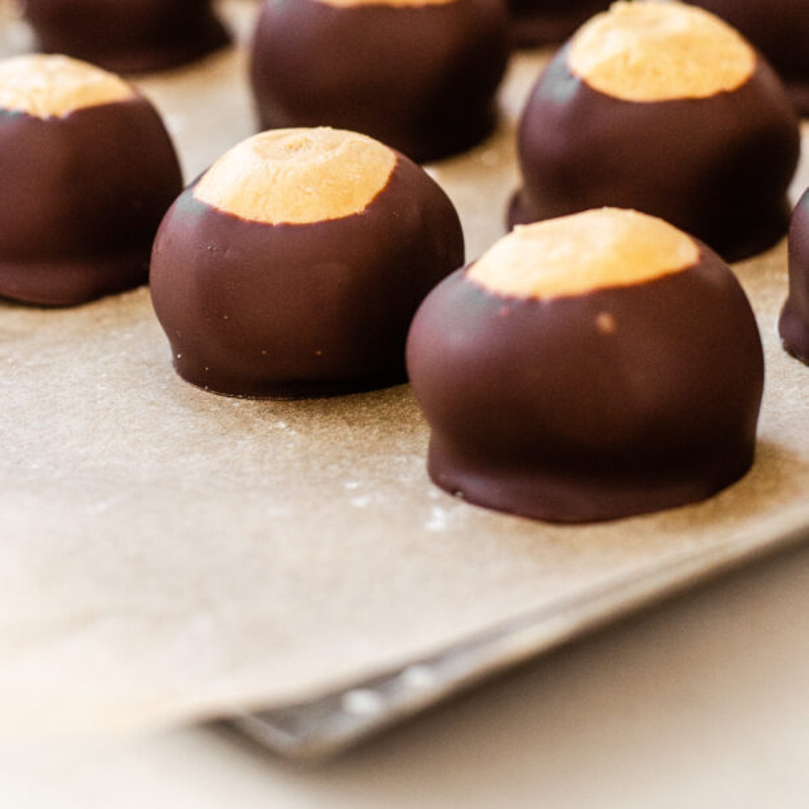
**Question:** In the real world, how wide is the chocolate-covered candy ball at (587, 371) (millimeters)? Answer in JSON.
**Answer:** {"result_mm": 32}

**Question:** Tell me the distance from the viewpoint to the chocolate-covered candy ball at (587, 371). Give it in millimeters. Answer in JSON.
**Answer:** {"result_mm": 273}

